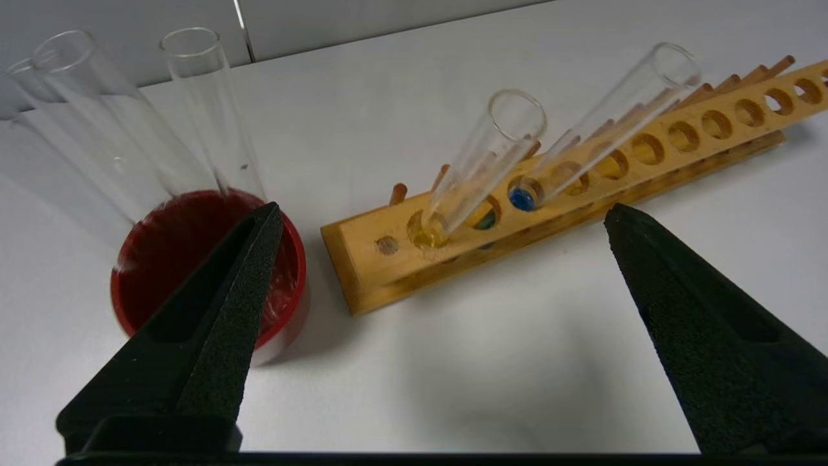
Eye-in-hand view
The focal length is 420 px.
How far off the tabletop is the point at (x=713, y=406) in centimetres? 20.4 centimetres
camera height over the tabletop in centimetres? 28.1 centimetres
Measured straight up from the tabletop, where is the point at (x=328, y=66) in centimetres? 0.0 centimetres
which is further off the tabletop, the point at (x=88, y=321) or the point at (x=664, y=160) The point at (x=664, y=160)
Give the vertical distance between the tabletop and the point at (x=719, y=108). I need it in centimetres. 8.9 centimetres
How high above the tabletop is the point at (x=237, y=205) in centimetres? 8.6 centimetres
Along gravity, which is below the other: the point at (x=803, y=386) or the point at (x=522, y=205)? The point at (x=522, y=205)
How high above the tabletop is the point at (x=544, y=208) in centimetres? 8.7 centimetres
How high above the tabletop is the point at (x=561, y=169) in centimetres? 9.2 centimetres
